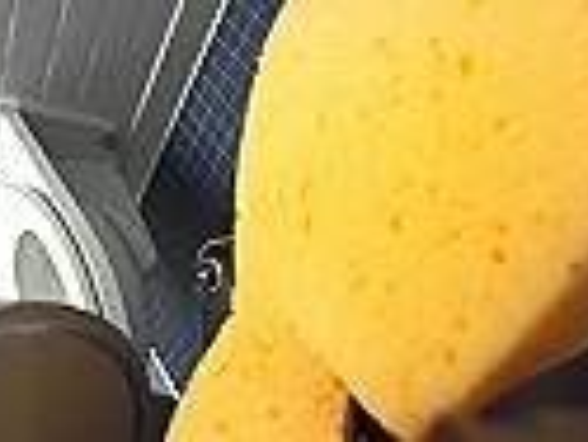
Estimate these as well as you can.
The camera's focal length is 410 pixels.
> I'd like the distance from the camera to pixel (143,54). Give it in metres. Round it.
1.04 m.
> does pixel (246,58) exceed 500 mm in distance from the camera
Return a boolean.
True
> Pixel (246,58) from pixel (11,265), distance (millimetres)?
686 mm.
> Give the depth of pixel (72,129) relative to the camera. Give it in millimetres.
1026 mm.
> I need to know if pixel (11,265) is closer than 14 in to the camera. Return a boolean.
False
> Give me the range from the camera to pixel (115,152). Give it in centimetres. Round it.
115 cm.
